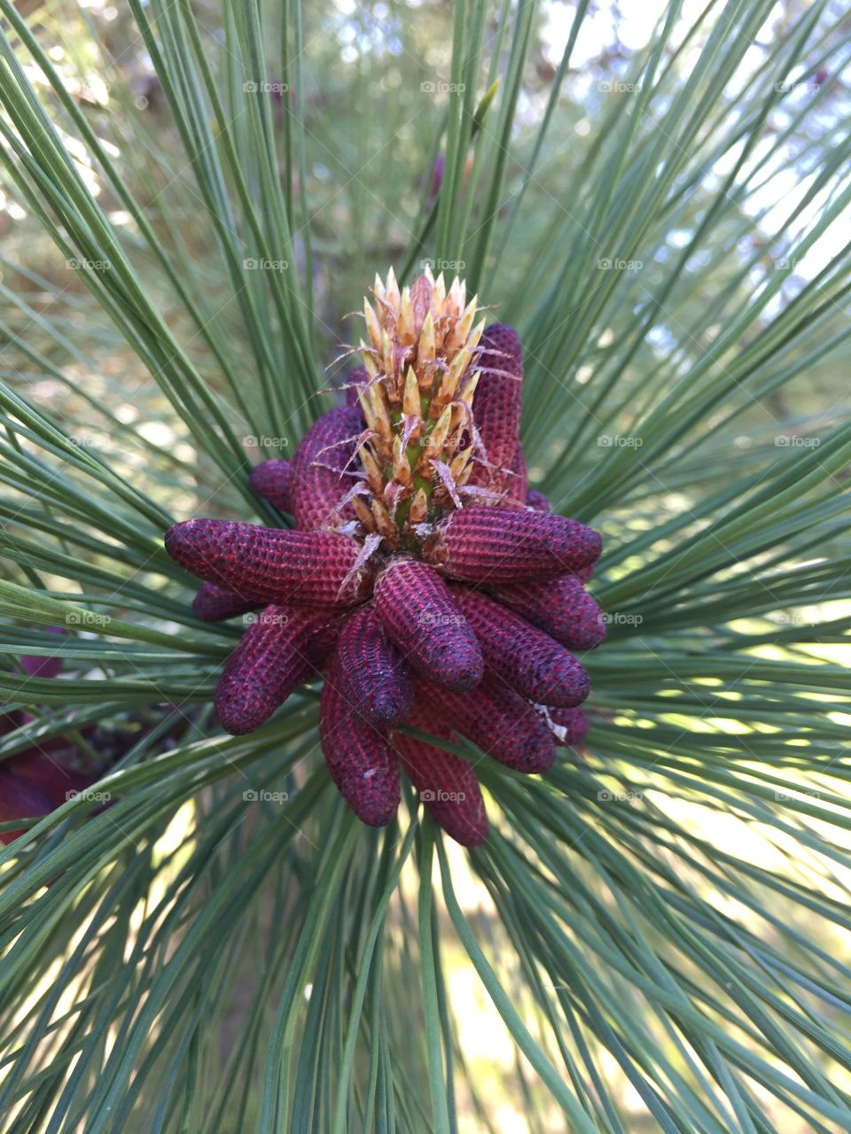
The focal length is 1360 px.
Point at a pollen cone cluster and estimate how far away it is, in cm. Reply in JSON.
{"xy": [411, 570], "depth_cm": 19.2}
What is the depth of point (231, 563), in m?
0.184
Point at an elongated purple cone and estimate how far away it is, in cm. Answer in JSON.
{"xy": [270, 563], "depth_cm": 18.7}
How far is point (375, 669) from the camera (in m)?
0.181
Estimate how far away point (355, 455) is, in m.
0.200
